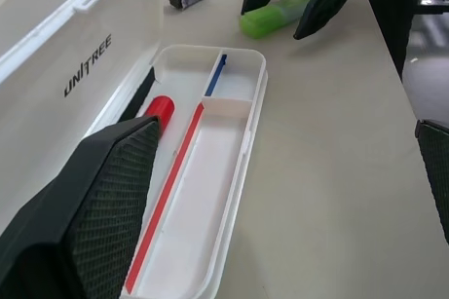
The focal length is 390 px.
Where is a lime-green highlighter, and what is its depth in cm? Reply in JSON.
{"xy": [276, 16], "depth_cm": 32.6}
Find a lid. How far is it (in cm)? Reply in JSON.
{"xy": [22, 116], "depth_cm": 15.4}
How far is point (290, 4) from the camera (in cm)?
33.8
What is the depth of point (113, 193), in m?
0.070
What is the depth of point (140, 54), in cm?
26.2
